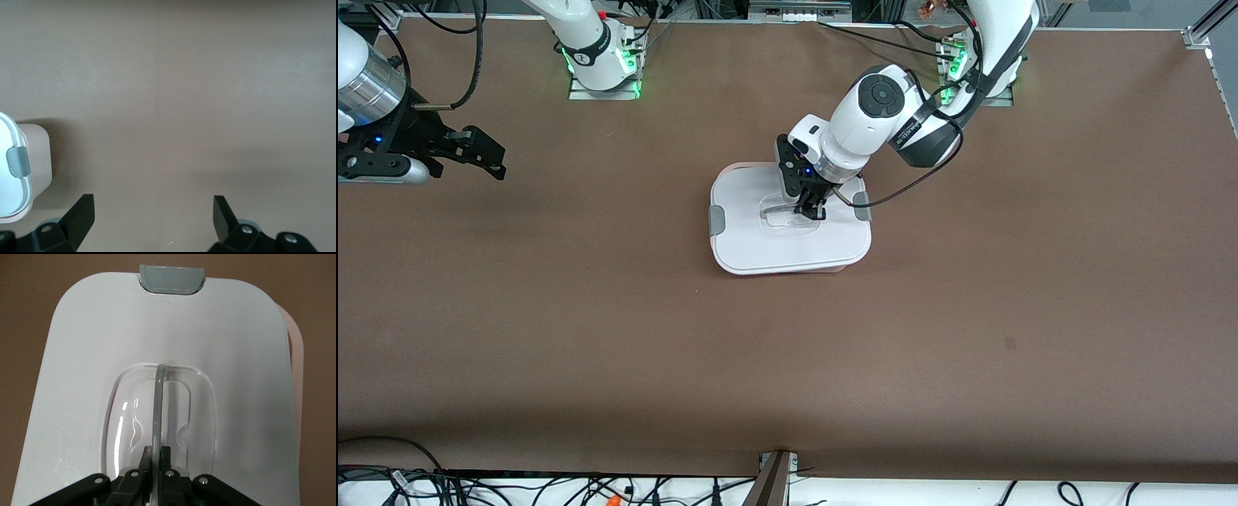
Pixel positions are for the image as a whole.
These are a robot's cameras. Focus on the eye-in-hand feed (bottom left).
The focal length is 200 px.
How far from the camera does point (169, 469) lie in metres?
0.12

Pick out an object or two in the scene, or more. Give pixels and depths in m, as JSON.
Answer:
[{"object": "handle", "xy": [156, 411], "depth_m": 0.154}]

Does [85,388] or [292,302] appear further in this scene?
[292,302]

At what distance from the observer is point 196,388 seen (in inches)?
7.27

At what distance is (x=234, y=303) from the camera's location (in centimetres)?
20.1

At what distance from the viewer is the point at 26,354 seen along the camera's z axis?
1.126 feet

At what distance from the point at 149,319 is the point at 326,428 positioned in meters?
0.32

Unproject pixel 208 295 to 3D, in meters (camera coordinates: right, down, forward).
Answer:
(0.039, -0.088, 0.204)

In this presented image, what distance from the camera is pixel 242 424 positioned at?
6.87 inches

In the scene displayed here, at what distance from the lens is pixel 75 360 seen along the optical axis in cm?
19.0

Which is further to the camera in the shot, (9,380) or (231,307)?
(9,380)

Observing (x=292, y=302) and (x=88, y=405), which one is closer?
(x=88, y=405)

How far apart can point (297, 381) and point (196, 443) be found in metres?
0.13

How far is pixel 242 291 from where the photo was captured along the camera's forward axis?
0.20 metres

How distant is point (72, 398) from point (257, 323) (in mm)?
187

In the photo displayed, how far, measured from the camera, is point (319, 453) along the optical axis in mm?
311

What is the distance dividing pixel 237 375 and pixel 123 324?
4.69 inches

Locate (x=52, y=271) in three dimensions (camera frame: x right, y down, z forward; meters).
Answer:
(-0.221, -0.211, 0.382)
